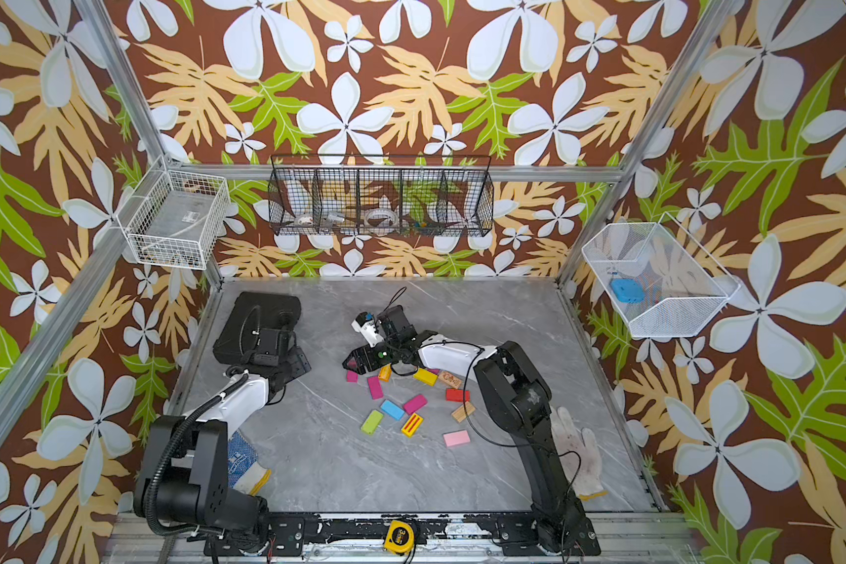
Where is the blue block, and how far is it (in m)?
(395, 411), 0.922 m
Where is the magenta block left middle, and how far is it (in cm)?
(374, 384), 98.2 cm
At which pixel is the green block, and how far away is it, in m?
(369, 426), 0.902 m
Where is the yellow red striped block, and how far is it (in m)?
(413, 424), 0.901 m
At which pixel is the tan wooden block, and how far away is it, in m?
(459, 414), 0.921 m
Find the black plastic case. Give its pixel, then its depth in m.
(250, 312), 1.062 m
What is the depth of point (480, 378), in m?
0.582
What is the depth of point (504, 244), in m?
1.161
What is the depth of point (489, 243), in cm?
116.0
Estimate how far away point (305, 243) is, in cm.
115.6
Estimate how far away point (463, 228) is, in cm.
110.8
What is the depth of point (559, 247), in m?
1.167
